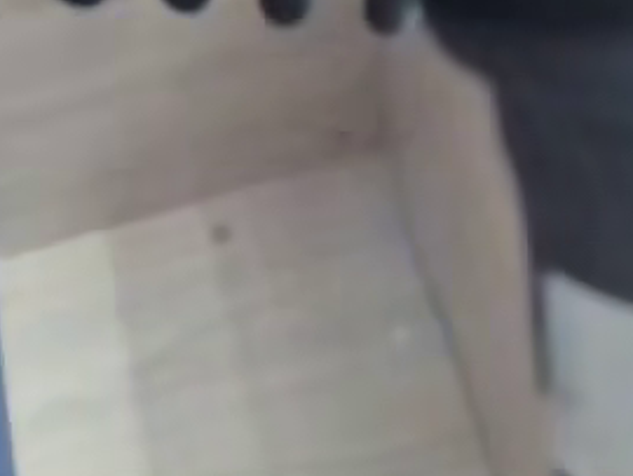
The 3D distance between the spot at (275,254) and the spot at (113,282) comes to 4.9 inches.
For the spot at (22,66) versus the spot at (247,320), closer to the camera is the spot at (22,66).
From where the picture was taken, the spot at (71,374) is about 20.5 inches away.
The spot at (247,320) lies at a distance from the spot at (71,374) of about 5.2 inches.
Of the spot at (113,282) and the spot at (568,247), the camera is closer to the spot at (568,247).
The spot at (275,254) sits 20.7 inches from the camera.
The spot at (613,5) has a depth from the camera of 2.1 inches.
